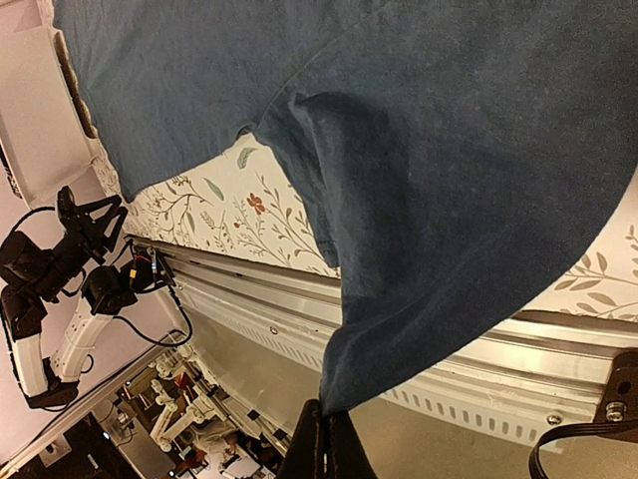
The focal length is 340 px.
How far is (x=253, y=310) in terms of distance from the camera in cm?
37.1

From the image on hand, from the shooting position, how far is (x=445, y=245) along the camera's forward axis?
0.139 meters

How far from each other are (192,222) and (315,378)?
0.735 feet

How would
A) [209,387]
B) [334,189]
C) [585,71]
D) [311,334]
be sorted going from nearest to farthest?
[585,71] < [334,189] < [311,334] < [209,387]

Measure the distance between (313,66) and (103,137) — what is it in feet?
1.586

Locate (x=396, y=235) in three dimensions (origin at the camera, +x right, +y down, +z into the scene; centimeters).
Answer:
(3.3, -0.1, 14.8)

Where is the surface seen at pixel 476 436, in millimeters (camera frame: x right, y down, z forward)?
(125, 160, 222)

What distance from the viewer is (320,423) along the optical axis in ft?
0.258

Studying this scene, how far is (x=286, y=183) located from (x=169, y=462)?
120.8 centimetres

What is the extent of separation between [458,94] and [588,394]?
0.566 feet

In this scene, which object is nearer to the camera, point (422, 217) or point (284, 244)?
point (422, 217)

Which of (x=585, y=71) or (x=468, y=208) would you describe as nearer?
(x=585, y=71)

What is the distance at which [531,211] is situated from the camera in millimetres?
110

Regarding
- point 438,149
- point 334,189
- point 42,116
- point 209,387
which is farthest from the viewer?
point 209,387

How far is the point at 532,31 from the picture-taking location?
0.262ft

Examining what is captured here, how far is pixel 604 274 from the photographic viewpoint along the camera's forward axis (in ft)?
0.352

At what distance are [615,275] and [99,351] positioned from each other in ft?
3.106

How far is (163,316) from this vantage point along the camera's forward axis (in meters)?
0.828

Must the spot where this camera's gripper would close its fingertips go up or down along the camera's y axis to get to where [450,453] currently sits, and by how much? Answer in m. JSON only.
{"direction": "down", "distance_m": 0.154}

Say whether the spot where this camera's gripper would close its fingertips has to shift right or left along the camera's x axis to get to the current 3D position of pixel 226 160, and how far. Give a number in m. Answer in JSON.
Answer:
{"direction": "left", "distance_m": 0.073}

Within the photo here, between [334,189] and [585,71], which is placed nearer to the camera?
[585,71]

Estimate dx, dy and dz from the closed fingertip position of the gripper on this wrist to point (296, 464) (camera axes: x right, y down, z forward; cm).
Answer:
(-0.6, -0.4, -3.2)

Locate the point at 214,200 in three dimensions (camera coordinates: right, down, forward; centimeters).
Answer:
(-9.6, -3.4, 29.6)

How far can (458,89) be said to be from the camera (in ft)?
0.353

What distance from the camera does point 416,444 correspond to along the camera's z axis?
11.69 inches

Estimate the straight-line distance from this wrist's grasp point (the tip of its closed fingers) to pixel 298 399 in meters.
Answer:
0.416

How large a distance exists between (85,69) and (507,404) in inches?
25.00
